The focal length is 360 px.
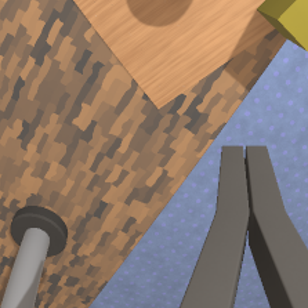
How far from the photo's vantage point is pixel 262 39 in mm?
402

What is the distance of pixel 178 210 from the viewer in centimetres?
142.4

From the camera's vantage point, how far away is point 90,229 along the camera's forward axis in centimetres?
54.8

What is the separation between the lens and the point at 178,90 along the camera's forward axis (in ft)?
1.424

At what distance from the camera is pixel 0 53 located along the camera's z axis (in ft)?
1.346

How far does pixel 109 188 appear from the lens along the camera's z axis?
0.508 metres

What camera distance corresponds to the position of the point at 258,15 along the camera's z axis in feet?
1.267

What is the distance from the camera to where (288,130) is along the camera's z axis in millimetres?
1251
